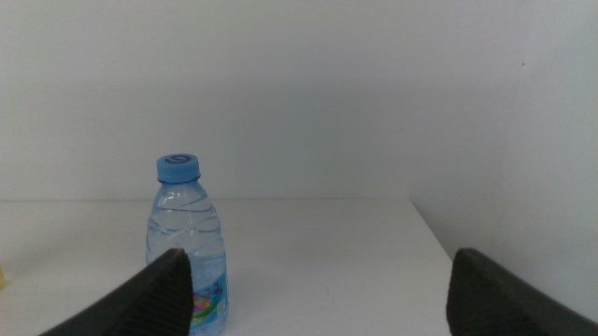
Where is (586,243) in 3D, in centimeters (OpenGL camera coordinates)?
(32.3, -8.1, -46.6)

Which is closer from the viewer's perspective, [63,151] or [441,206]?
[63,151]

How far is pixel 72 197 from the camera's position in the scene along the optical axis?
0.64 meters

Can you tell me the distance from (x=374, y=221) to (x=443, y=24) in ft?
0.92

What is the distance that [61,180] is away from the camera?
0.62 metres

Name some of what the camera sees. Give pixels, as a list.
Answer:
- water bottle [187,247]

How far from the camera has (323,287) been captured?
0.44 m

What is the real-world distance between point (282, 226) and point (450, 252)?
30.7cm

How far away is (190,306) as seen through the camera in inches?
4.60

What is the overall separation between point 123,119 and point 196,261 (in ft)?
1.12

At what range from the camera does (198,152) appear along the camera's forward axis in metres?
0.62

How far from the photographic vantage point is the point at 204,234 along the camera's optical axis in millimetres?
332

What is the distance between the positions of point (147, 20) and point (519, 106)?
1.717 ft

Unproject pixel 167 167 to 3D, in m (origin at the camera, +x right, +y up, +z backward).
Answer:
(-0.094, 0.002, -0.318)

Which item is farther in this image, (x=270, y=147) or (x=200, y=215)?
(x=270, y=147)

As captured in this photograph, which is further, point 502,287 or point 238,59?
point 238,59

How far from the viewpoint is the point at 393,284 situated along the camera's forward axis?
0.45 meters

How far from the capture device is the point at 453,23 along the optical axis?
56.7 cm
